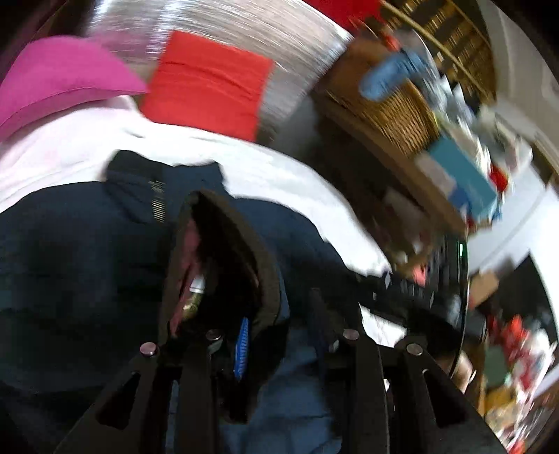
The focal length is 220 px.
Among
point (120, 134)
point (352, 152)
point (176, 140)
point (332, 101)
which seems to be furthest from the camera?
point (352, 152)

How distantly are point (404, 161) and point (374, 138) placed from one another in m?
0.128

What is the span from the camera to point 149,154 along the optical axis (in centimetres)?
32.5

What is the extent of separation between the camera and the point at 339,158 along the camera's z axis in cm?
101.9

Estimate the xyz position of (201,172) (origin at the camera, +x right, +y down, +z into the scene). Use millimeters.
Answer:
(-114, -97, 287)

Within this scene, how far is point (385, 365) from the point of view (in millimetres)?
63

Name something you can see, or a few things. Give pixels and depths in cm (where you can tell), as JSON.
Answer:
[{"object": "wicker basket", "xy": [394, 115], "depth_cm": 52.5}, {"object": "jacket", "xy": [87, 250]}, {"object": "blue box", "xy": [464, 181]}]

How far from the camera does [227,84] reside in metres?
0.545

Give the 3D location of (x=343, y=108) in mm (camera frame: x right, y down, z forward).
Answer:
(231, -468, 641)

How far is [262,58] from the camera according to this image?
0.588m

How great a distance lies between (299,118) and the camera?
2.962ft

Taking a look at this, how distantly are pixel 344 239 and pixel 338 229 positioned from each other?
0.101 feet

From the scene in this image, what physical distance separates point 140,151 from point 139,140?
43mm

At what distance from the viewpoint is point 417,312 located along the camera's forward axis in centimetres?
13.6

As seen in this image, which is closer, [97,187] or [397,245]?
[97,187]

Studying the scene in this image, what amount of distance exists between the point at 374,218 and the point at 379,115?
1.439ft

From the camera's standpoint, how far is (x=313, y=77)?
0.702 metres

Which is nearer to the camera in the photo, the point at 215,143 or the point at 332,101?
the point at 215,143
